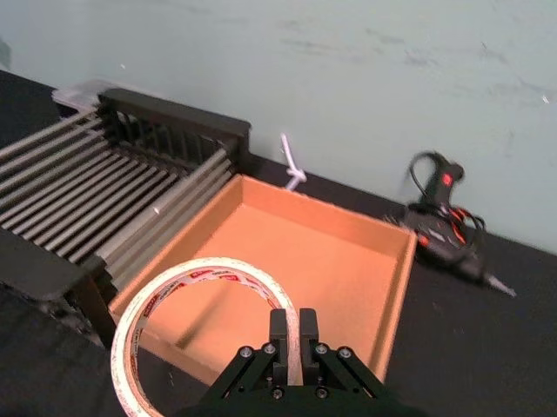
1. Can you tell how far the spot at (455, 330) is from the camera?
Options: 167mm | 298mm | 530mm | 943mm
298mm
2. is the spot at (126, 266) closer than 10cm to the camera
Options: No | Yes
No
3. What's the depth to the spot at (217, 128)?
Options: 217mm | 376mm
376mm
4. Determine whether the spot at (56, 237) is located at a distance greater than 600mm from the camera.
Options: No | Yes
No
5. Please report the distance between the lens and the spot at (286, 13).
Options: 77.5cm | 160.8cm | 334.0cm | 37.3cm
37.3cm
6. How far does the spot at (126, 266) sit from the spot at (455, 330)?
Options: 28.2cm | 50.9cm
28.2cm
